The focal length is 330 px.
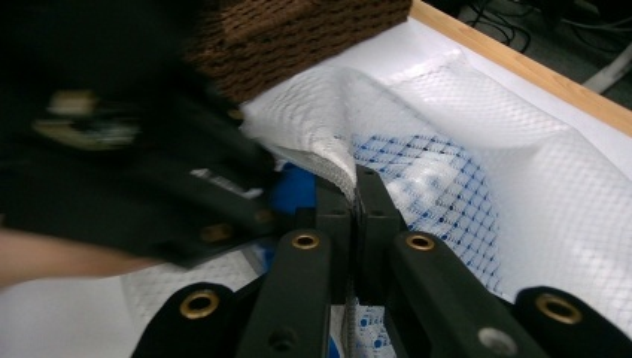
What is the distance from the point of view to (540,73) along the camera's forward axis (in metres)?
0.342

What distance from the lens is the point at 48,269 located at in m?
0.077

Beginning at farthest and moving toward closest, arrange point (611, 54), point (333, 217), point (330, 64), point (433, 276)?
point (611, 54) > point (330, 64) > point (333, 217) > point (433, 276)

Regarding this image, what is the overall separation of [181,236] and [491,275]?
0.191m

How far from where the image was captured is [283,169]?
0.128 m

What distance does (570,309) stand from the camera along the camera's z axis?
5.7cm

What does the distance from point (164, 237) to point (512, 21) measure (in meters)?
1.886

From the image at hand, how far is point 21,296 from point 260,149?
20.8 cm

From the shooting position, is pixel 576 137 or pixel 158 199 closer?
pixel 158 199

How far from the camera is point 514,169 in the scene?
0.253 meters

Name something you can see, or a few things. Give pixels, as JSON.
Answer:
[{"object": "white mesh bag", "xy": [479, 157]}]

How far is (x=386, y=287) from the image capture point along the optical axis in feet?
0.256

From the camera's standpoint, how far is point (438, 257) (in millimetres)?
68

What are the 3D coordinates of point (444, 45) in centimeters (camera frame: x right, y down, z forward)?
(13.8, -14.2, 34.3)

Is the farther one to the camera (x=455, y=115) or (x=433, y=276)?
(x=455, y=115)

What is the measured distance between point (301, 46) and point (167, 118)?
21.4cm

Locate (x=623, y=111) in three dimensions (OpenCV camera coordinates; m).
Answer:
(0.298, -0.065, 0.311)

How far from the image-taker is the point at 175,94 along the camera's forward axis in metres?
0.109
